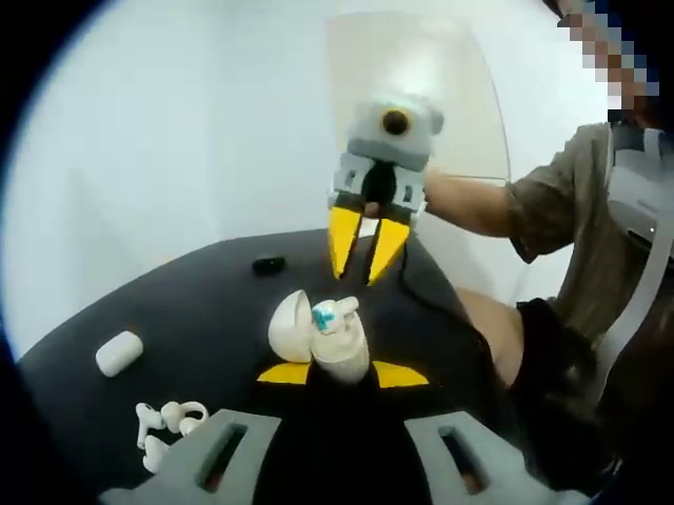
> Estimate the extra distance from the camera to pixel (478, 141) compared with pixel (332, 248).
0.429 m
> So how far away from us is pixel (333, 72) in this picture?
0.565 m
> How long would a straight line from pixel (333, 72) to pixel (332, 248) be?
0.765 m
> Kindly provide the distance between pixel (478, 141) and pixel (184, 172).
1.010 m
> From where this photo was taken, how far away is pixel (313, 81)?
0.585 m
